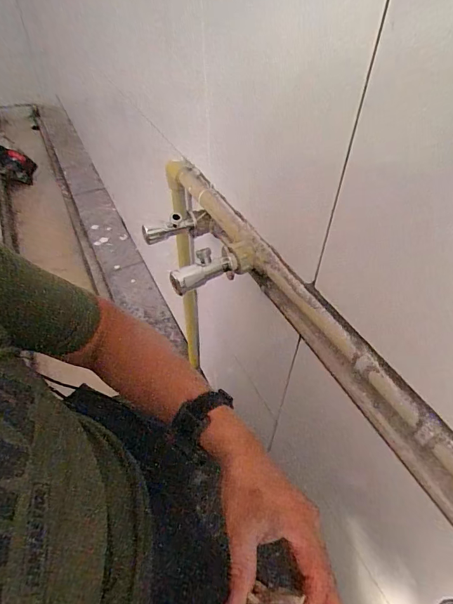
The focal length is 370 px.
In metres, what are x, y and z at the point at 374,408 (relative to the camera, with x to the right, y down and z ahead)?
(0.147, 0.106, 0.373)

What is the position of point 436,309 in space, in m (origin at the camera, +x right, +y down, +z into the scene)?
(0.276, 0.010, 0.492)

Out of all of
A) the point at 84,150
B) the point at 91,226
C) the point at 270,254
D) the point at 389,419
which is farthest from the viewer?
the point at 84,150

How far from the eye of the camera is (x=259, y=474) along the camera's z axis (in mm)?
328

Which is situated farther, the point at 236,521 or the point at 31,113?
the point at 31,113

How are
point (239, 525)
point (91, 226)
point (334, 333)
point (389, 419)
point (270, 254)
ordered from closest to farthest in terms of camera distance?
point (239, 525), point (389, 419), point (334, 333), point (270, 254), point (91, 226)

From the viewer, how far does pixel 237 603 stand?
290 millimetres

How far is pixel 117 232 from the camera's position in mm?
1435

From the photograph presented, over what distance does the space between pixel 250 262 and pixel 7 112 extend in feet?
8.615

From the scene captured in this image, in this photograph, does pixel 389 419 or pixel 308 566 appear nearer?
pixel 308 566

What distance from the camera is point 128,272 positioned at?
1.272 meters

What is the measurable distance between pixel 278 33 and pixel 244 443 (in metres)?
0.610

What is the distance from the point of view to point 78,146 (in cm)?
229.4

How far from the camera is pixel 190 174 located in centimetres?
61.9

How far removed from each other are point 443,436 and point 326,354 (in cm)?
14.6

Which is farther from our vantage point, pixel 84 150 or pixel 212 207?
pixel 84 150

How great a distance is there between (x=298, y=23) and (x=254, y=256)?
1.125 ft

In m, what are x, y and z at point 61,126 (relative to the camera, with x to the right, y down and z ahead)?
(-1.003, -1.069, 2.283)

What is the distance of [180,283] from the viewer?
17.90 inches

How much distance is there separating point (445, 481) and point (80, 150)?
2.487 m

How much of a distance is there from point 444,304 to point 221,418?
1.077ft

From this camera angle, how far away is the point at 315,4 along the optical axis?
441mm

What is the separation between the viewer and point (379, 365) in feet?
1.157
